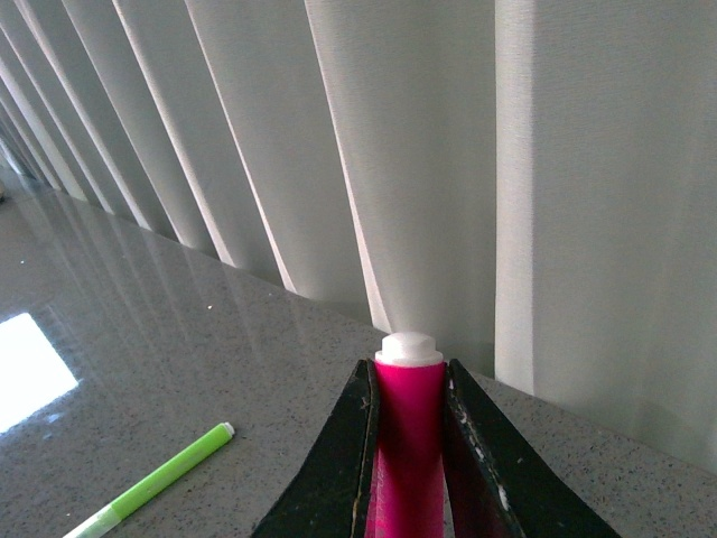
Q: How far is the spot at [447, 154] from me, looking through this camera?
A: 34.5 cm, roughly.
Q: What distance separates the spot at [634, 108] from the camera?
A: I'd say 22.5 cm.
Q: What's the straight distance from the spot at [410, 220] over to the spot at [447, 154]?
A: About 6.4 cm apart.
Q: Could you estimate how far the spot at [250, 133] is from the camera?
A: Somewhere near 43.3 cm.
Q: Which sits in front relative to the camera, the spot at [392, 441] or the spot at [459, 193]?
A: The spot at [392, 441].
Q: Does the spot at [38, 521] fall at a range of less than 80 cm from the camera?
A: yes
